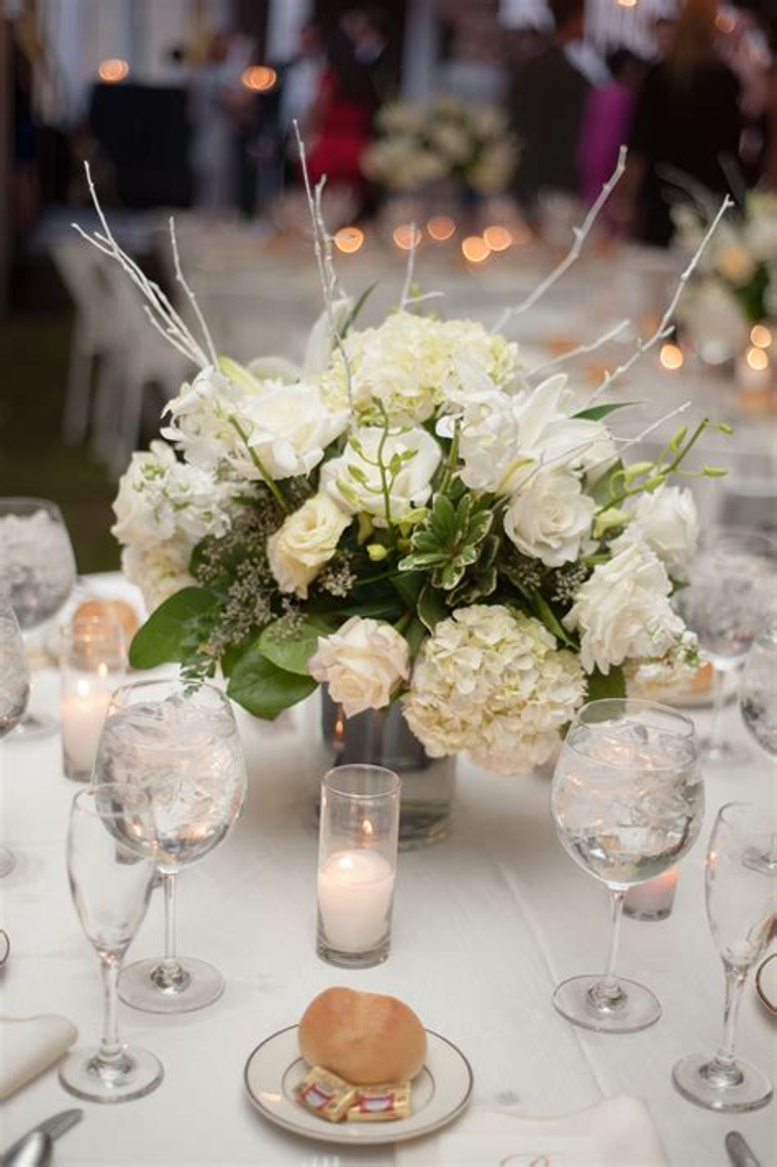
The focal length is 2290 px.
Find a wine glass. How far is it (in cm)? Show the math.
Position in the image: (623, 830)
Edges: (604, 1030), (636, 702)
Span in pixels = √((636 - 604)² + (1030 - 702)²) = 330 px
Physical span ≈ 21.7 cm
Distance from the camera = focal length · physical span / span in pixels = 2290 · 21.7 / 330 = 150.6 cm
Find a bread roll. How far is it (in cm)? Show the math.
Position in the image: (363, 1036)
Edges: (300, 1021), (425, 1053)
Span in pixels = √((425 - 300)² + (1053 - 1021)²) = 129 px
Physical span ≈ 8.0 cm
Distance from the camera = focal length · physical span / span in pixels = 2290 · 8.0 / 129 = 142.0 cm
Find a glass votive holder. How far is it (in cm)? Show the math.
Position in the image: (358, 864)
Edges: (351, 967), (363, 766)
Span in pixels = √((363 - 351)² + (967 - 766)²) = 201 px
Physical span ≈ 13.9 cm
Distance from the camera = focal length · physical span / span in pixels = 2290 · 13.9 / 201 = 158.4 cm
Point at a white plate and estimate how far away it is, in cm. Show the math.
Position in the image: (294, 1117)
Edges: (246, 1089), (469, 1097)
Span in pixels = √((469 - 246)² + (1097 - 1089)²) = 223 px
Physical span ≈ 13.8 cm
Distance from the camera = focal length · physical span / span in pixels = 2290 · 13.8 / 223 = 141.7 cm
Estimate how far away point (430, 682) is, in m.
1.64
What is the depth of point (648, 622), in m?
1.65
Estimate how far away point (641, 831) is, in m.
1.49
